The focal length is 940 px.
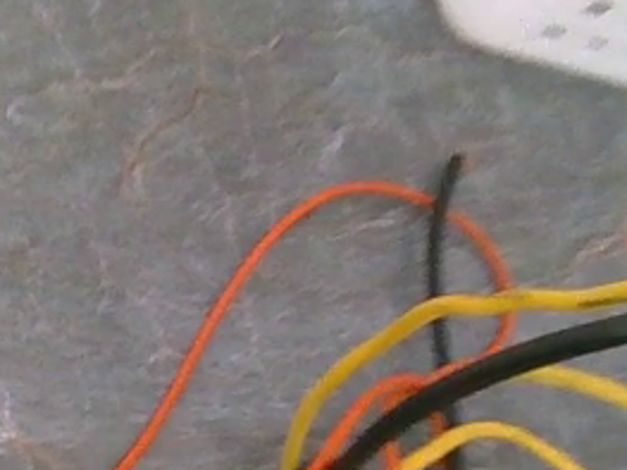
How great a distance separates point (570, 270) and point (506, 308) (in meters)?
0.024

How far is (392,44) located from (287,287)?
0.068m

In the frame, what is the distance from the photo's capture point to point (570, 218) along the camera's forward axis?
0.219 metres

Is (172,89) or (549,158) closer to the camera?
(172,89)

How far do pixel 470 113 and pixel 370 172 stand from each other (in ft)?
0.111

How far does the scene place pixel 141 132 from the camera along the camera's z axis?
0.180m

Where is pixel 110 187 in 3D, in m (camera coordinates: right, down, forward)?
(-0.037, -0.009, 0.172)

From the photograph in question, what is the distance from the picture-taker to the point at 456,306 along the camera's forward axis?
19.1 cm

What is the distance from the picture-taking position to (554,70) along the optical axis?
0.772 ft

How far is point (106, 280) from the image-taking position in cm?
16.5

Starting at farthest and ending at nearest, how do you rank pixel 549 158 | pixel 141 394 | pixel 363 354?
pixel 549 158
pixel 363 354
pixel 141 394

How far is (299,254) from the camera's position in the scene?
18.4 cm

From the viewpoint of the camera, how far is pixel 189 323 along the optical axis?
168 millimetres

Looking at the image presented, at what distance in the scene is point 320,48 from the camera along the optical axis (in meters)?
0.207

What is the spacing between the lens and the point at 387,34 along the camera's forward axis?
0.217 metres

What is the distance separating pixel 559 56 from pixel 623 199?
0.124 feet

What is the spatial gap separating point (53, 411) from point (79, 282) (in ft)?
0.078

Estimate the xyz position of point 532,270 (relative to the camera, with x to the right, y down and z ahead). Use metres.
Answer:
(0.048, 0.008, 0.208)

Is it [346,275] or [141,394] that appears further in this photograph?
[346,275]

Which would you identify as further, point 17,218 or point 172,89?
point 172,89

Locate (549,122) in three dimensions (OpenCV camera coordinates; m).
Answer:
(0.055, -0.026, 0.228)

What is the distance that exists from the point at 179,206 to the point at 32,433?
0.051 meters

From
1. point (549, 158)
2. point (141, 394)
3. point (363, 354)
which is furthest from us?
point (549, 158)
